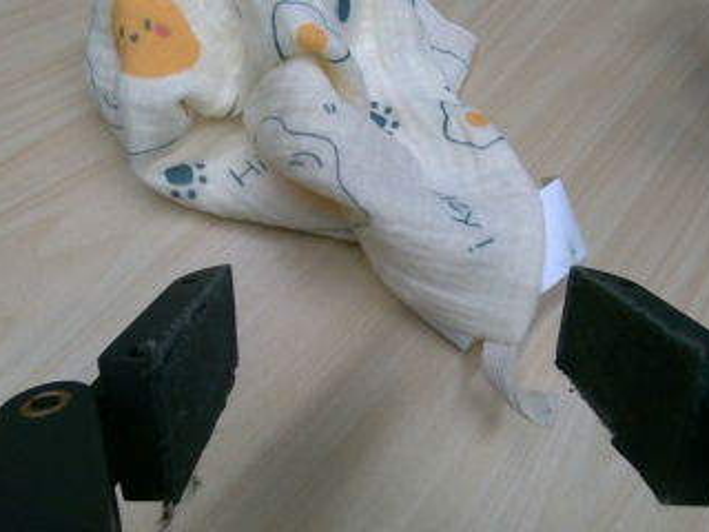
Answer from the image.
So how far is the surface at (300, 205) from the surface at (204, 187) (cm)? Round it.

3

i need the depth for the surface at (204, 187)
Give it in cm. Round it.

17

Determine whether the surface at (426, 468) is positioned farther from the camera than the surface at (149, 389).

Yep

Distance of the surface at (300, 205) from the lens (cm)? Round it.

17

distance from camera to the surface at (111, 180) (cm)? Round it.

18

